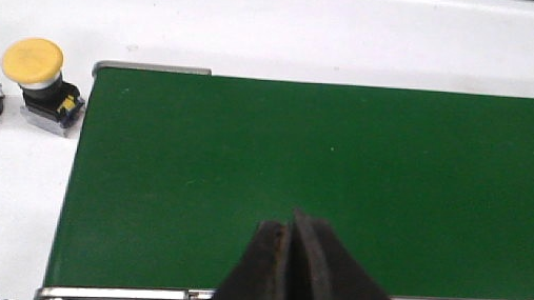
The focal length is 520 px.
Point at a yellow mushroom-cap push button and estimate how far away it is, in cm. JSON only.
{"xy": [32, 61], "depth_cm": 34.0}
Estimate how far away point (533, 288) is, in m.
0.308
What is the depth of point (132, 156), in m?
0.321
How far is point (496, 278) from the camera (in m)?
0.309
